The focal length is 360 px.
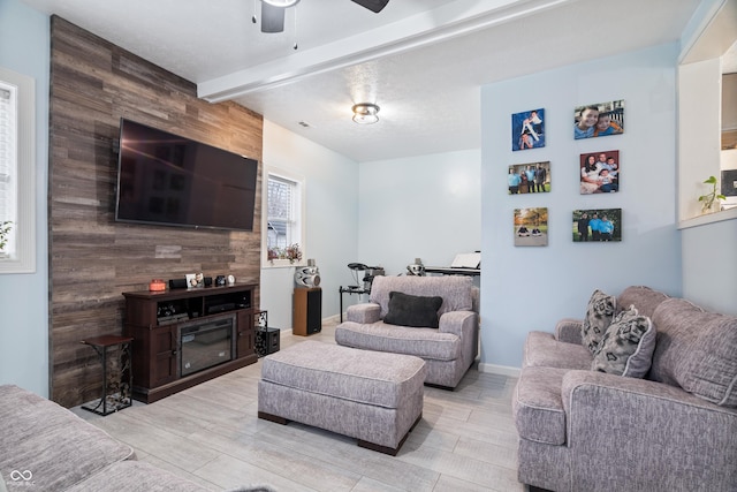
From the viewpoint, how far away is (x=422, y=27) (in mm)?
2541

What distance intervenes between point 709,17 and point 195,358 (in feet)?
15.1

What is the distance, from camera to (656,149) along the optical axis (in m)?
2.91

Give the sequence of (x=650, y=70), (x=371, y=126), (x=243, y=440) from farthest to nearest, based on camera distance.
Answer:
1. (x=371, y=126)
2. (x=650, y=70)
3. (x=243, y=440)

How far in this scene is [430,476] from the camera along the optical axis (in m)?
1.88

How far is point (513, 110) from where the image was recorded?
3.45 metres

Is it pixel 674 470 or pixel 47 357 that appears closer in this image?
pixel 674 470

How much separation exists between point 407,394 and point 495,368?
1.71 metres

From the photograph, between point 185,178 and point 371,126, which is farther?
point 371,126

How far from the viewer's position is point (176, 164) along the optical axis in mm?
3229

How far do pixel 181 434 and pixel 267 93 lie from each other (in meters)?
3.22

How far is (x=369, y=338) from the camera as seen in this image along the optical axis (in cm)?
329

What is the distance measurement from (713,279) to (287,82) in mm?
3552

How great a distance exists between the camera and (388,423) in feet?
6.72

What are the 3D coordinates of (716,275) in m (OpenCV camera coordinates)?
(2.12, 0.18, 2.17)

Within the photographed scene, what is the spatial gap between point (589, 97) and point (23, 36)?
4.37 m

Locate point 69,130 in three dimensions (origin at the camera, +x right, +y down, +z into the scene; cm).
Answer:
(-221, -85, 263)

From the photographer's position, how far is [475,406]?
2748mm

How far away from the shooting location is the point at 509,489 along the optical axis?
1777 mm

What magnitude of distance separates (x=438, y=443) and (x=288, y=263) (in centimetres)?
334

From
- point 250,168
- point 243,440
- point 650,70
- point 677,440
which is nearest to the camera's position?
point 677,440

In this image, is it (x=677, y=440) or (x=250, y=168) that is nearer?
(x=677, y=440)

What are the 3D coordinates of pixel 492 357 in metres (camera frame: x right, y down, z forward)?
(1.22, 1.10, 3.52)
